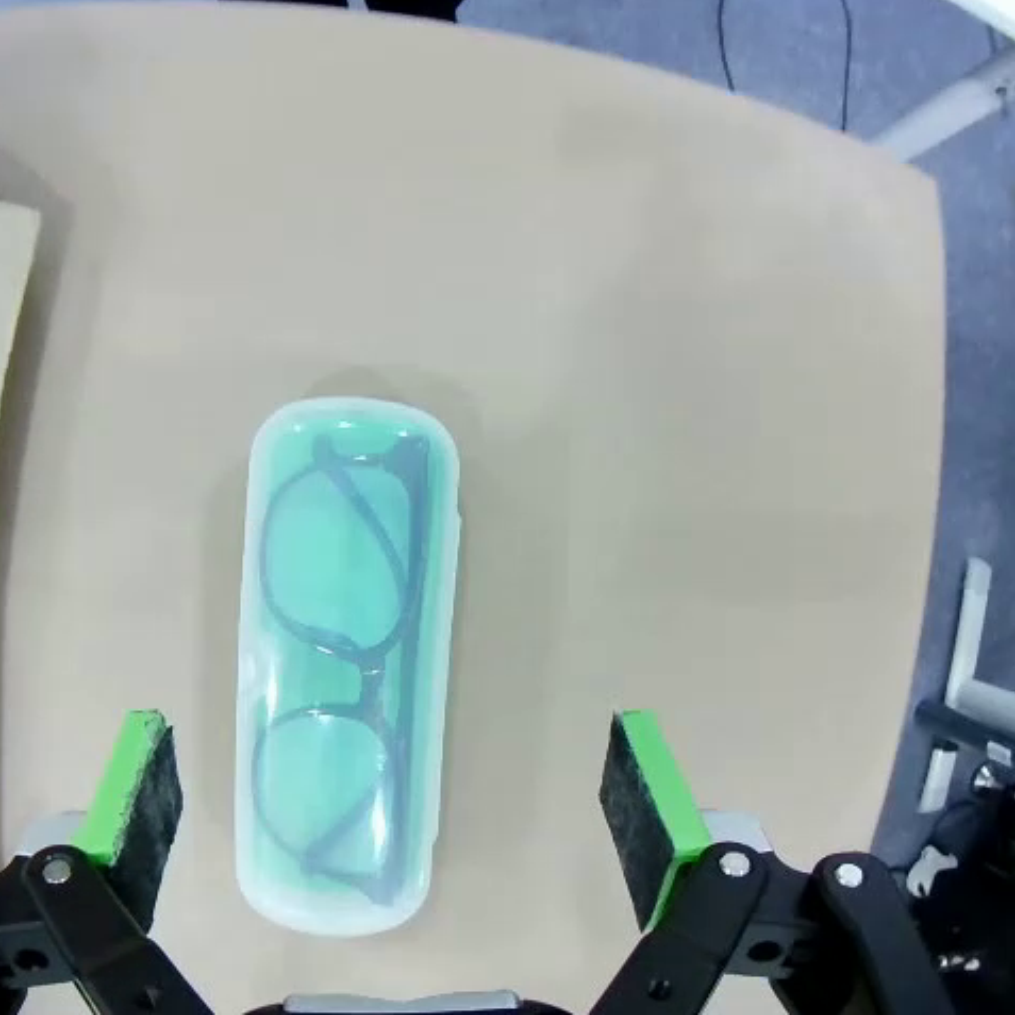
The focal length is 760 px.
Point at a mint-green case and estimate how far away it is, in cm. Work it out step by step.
Location: (350, 656)
Edges: (236, 660), (448, 674)
Apparent size = sqrt((448 - 236)**2 + (674 - 660)**2) = 212 px
Actual size ~ 6.5 cm
Distance = focal length * actual size / apparent size = 760 * 6.5 / 212 = 23.3 cm
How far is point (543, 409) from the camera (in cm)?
24.1
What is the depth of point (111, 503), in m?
0.227
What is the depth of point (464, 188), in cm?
23.7
